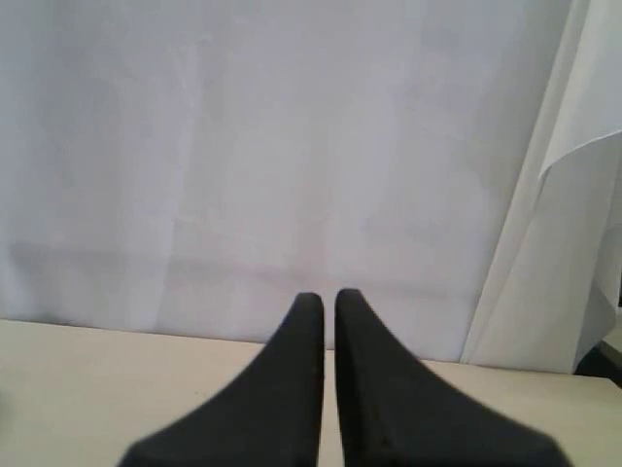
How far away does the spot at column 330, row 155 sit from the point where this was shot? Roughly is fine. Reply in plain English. Roughly 68 cm.
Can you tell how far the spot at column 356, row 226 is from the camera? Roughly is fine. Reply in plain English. Maybe 70 cm.
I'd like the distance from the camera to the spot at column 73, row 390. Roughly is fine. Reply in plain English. Approximately 56 cm.
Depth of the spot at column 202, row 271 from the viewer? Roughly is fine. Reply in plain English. I'd say 71 cm.
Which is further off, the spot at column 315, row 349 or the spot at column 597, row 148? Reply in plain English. The more distant is the spot at column 597, row 148.
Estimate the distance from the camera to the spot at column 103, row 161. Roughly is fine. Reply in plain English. Looks like 67 cm.
